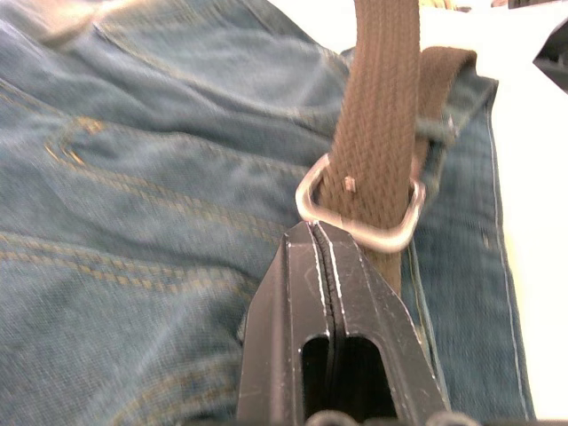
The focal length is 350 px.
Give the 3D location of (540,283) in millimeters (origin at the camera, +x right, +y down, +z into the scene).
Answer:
(95, 26, 125)

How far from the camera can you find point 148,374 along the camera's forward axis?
90 millimetres

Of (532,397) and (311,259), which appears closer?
(311,259)

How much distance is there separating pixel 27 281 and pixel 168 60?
0.188 metres

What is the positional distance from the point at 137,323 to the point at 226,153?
0.090 meters

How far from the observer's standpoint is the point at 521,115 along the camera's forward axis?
23.3 centimetres

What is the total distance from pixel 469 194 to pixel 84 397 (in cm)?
17.1

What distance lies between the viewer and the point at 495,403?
9.8 centimetres

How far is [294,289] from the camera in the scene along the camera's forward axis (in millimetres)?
64

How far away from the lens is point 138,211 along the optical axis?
139 mm

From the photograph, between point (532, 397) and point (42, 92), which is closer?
point (532, 397)

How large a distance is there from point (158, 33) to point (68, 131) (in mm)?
144

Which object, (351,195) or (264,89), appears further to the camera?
(264,89)

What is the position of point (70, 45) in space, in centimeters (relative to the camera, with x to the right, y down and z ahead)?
(-14.8, -11.6, 24.0)

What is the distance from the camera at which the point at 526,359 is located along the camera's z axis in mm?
105

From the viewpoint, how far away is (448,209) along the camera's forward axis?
0.516 feet

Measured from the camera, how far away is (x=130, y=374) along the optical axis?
0.094 metres

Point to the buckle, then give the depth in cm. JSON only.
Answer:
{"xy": [382, 238], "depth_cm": 10.3}
